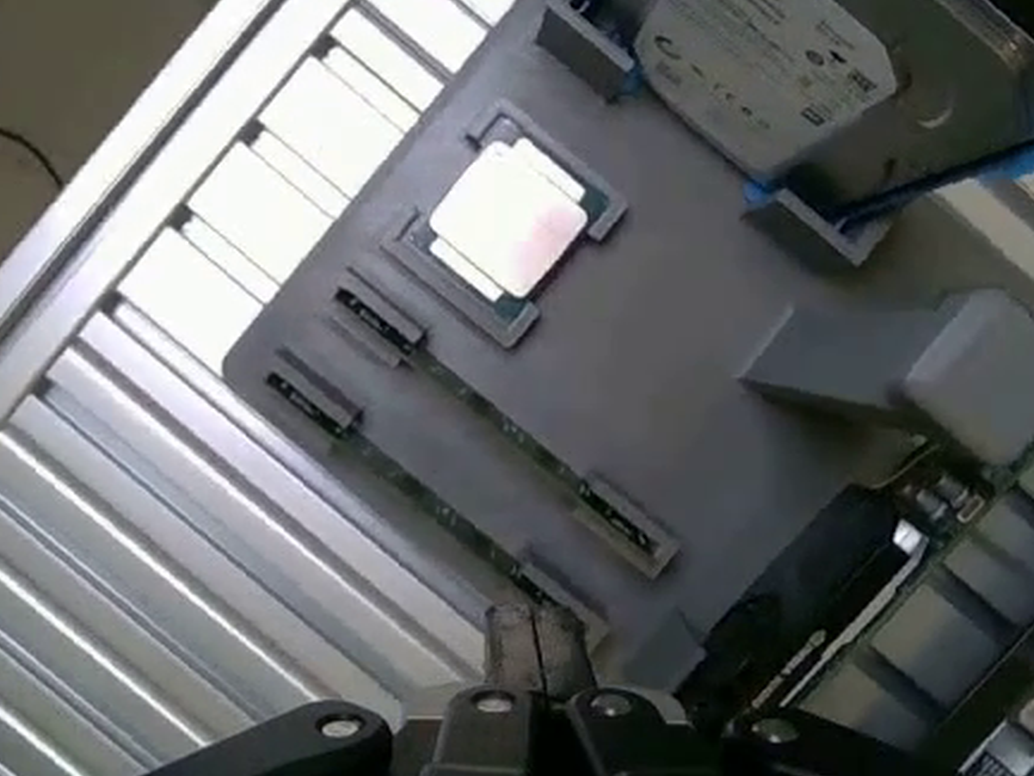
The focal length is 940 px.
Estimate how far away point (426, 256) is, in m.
0.318
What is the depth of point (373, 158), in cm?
33.3
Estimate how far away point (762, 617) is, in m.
0.282
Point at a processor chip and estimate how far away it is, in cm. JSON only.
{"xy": [512, 213], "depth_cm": 31.2}
